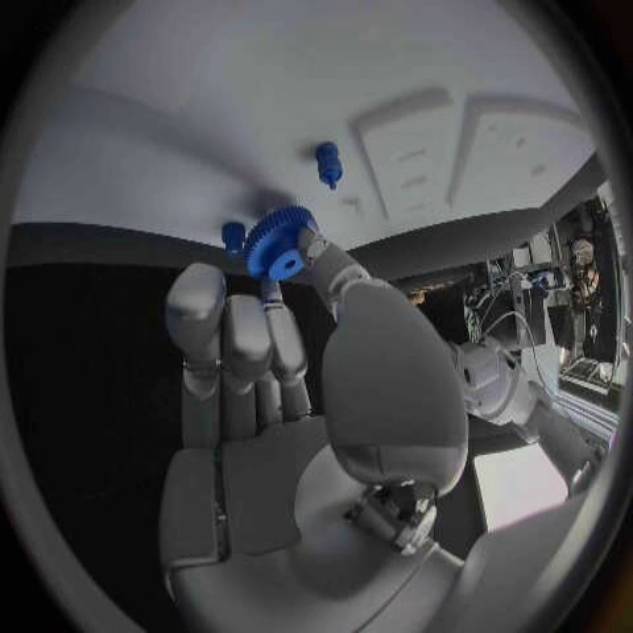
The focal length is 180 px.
Based on this photo, what's the distance between the surface at (224, 193) and the blue gear near (278, 241) (cm)? No need to be exact.
around 5 cm
checking depth order, the blue gear near (278, 241) or the surface at (405, 257) nearer the camera?
the blue gear near (278, 241)
Depth to the surface at (199, 251), please. I need it in cm. No need to be exact.
around 18 cm
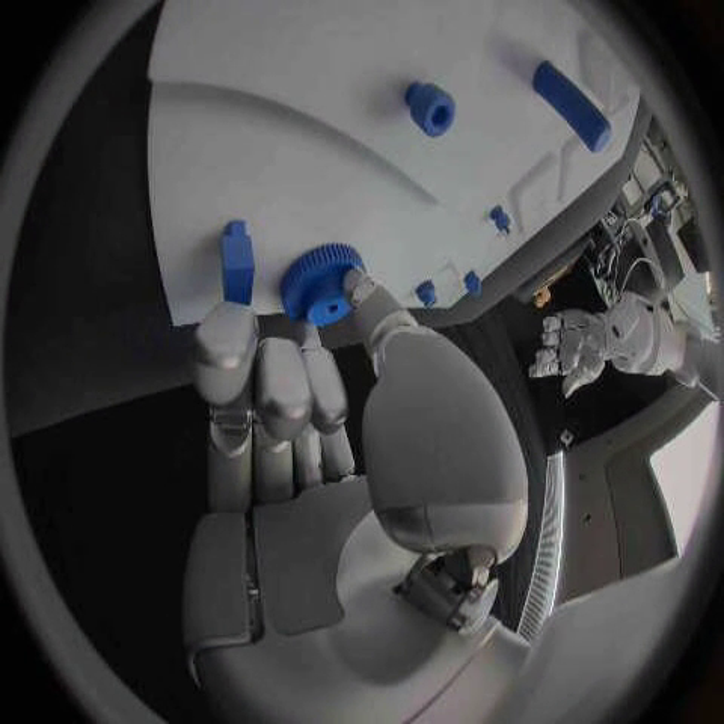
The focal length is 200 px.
Based on this photo, what's the distance between the small blue peg near (234, 261) and the gear near (317, 281) (cm)? No need to be exact.
around 6 cm
checking depth order, the gear near (317, 281) or the small blue peg near (234, 261) nearer the camera?
the small blue peg
Depth to the surface at (202, 311), please. I need it in cm. No need to be exact.
around 11 cm
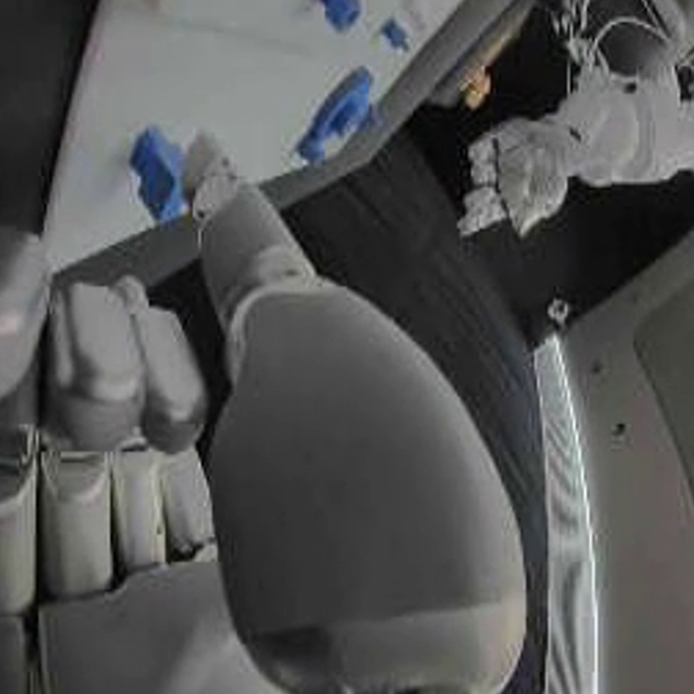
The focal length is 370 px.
Based on this photo, what's the distance between the surface at (133, 141) and the surface at (430, 293) (cm)? No need to be exact.
around 160 cm
checking depth order, the surface at (191, 1) or the small blue peg near (158, 169) nearer the camera?
the surface at (191, 1)
Depth to the surface at (39, 37), please. I need it in cm. No need to be exact.
around 6 cm
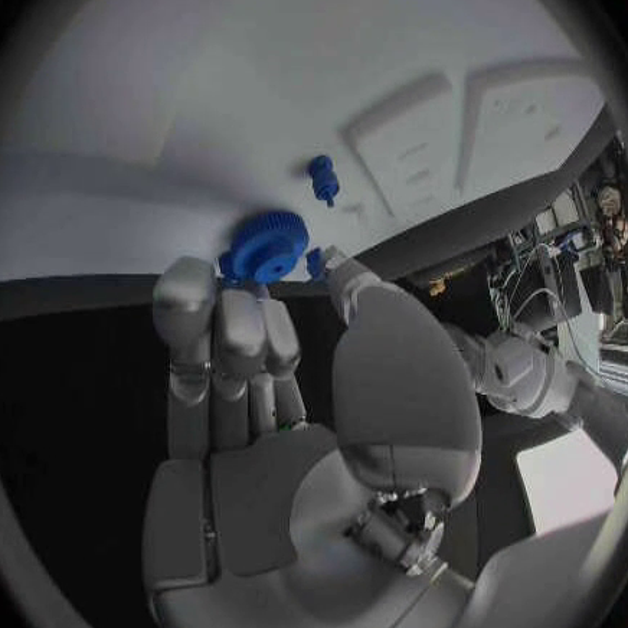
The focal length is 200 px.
Based on this photo, what's the distance between the peg near (324, 179) and the gear near (268, 248) (cm)? No need to be exact.
around 6 cm
checking depth order, the peg near (324, 179) or the gear near (268, 248) nearer the camera?
the peg
Depth to the surface at (313, 169), please. I need it in cm. No need to be exact.
around 9 cm
